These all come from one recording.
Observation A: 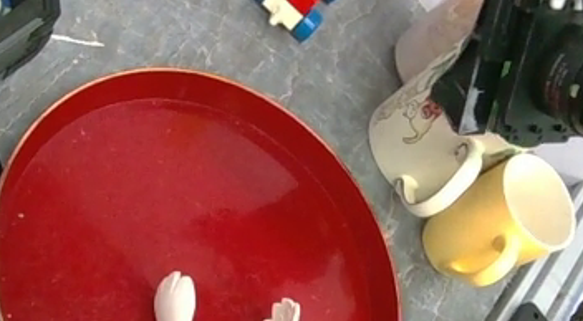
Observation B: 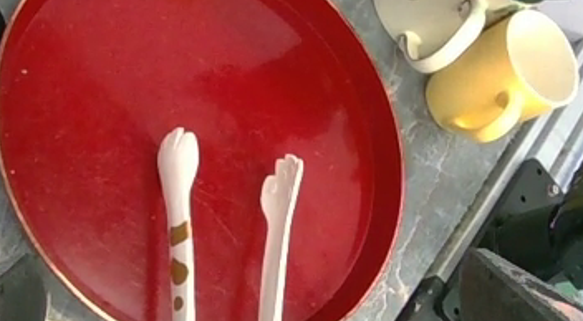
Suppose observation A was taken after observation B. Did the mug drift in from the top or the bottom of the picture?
the top
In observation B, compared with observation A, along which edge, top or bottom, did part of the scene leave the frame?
top
